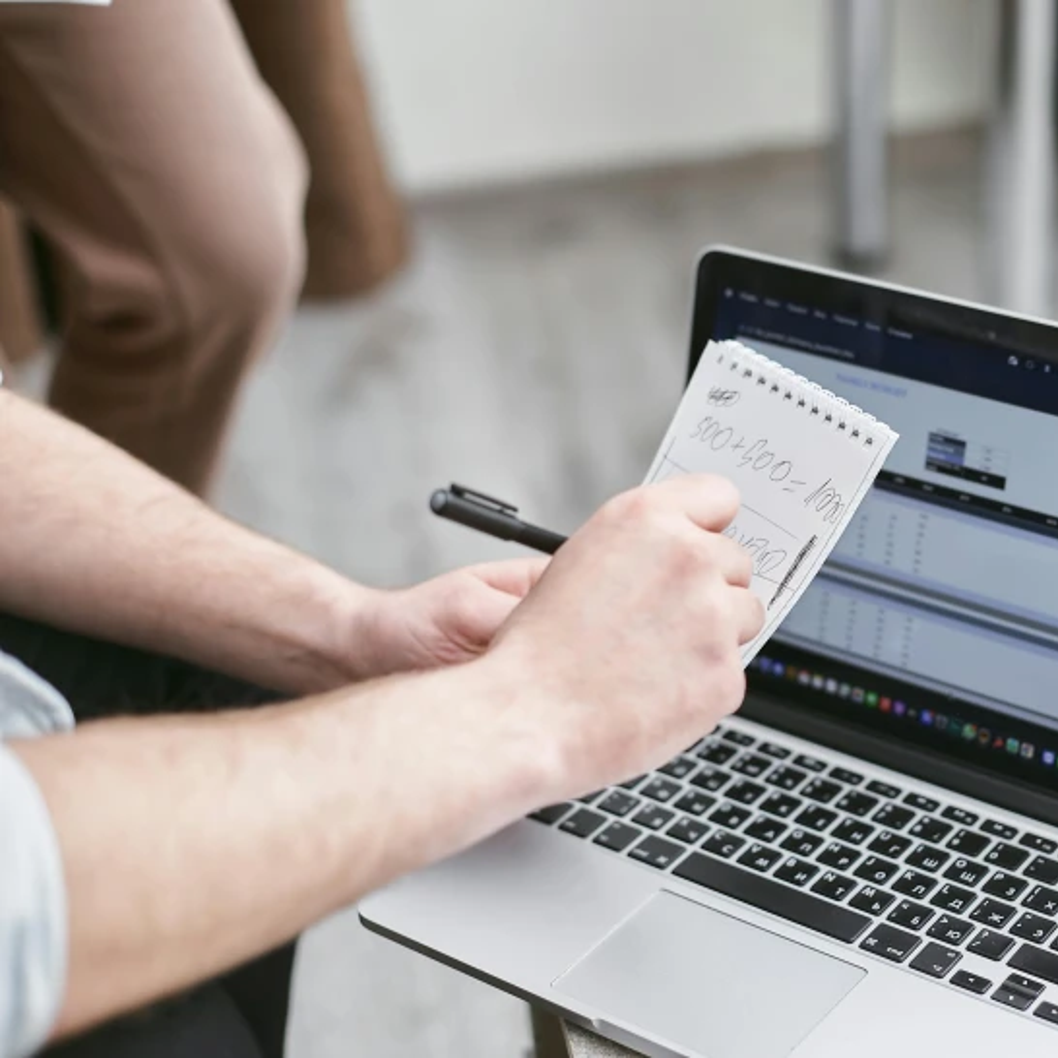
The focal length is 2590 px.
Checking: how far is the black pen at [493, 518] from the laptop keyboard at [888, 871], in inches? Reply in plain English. Straight line: 8.7 inches.
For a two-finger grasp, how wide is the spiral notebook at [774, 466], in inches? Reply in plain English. Roughly 3.7 inches.
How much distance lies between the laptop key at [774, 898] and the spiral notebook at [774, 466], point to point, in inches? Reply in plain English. ~6.8 inches
